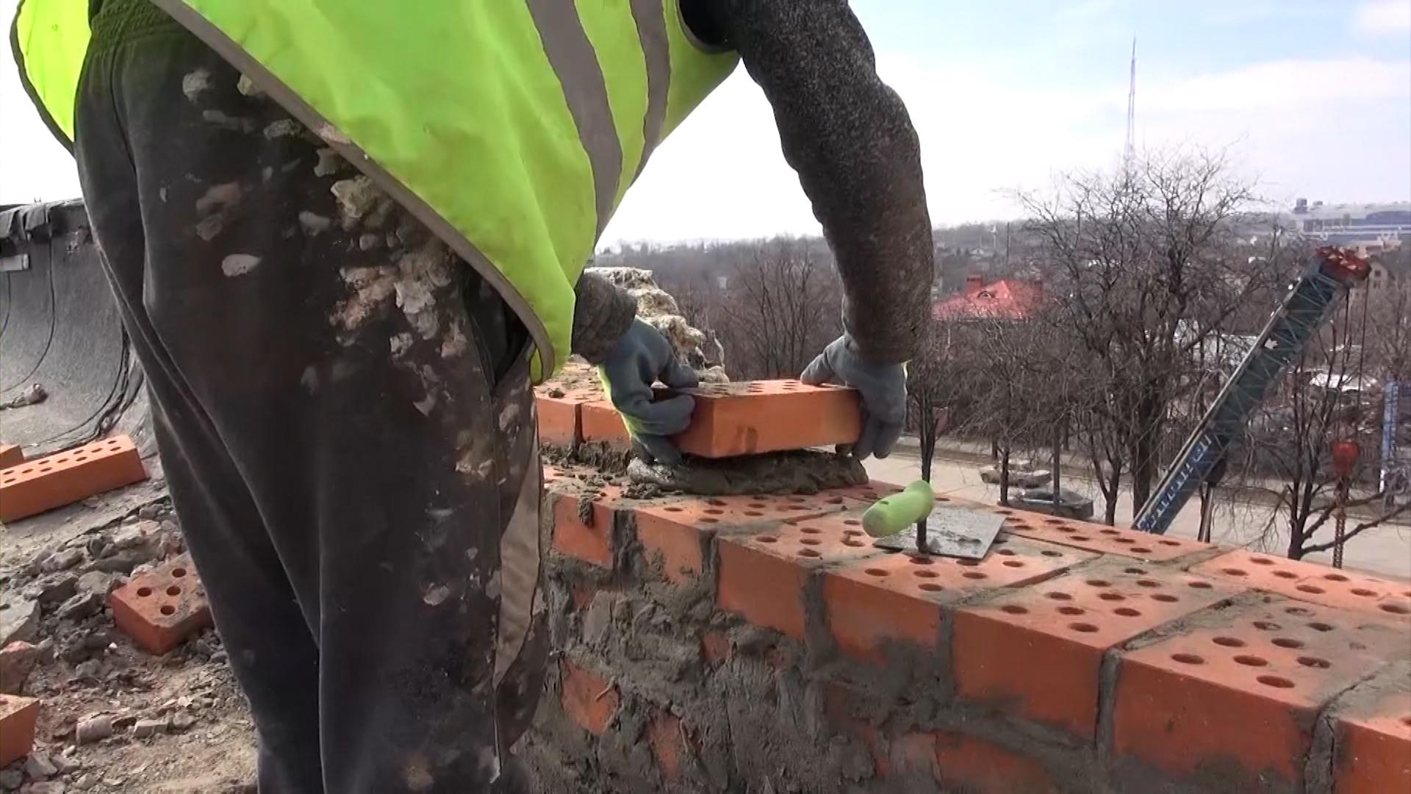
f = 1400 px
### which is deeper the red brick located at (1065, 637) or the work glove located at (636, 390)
The work glove

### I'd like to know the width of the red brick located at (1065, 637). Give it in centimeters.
11.1 centimeters

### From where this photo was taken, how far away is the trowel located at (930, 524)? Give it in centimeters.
119.0 centimeters

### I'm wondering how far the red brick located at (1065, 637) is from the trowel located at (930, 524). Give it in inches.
10.7 inches

